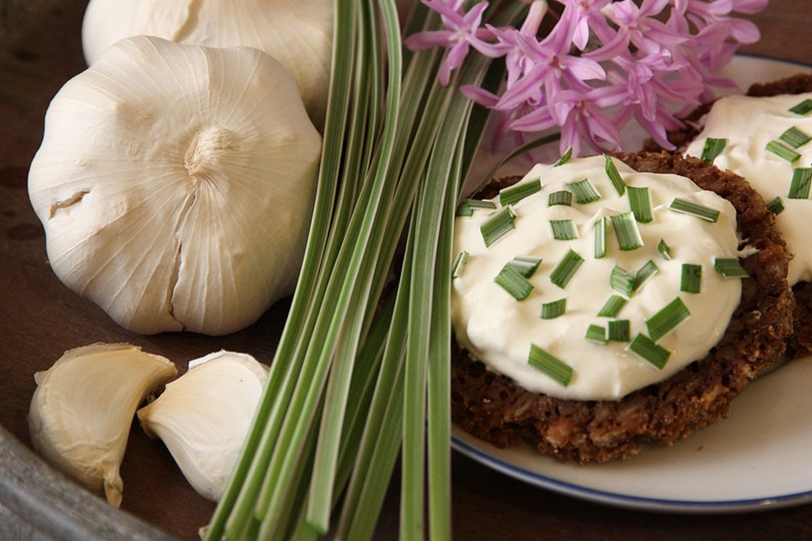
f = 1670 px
Give me the depth of the white cream spread at (592, 281).
32 cm
Determine the distance from the point at (414, 380) to the white cream spread at (592, 281).
4 cm
Measure how far the point at (704, 248) and the point at (656, 75) are from each other.
6 cm
